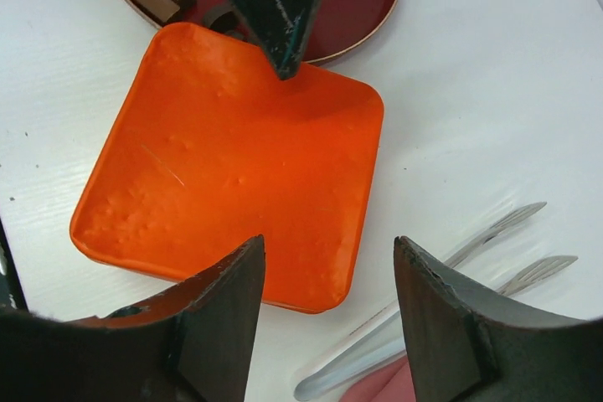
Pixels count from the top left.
Question: Which direction and how far sideways to align the fingertips with the pink cloth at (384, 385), in cm?
Answer: 4.5 cm right

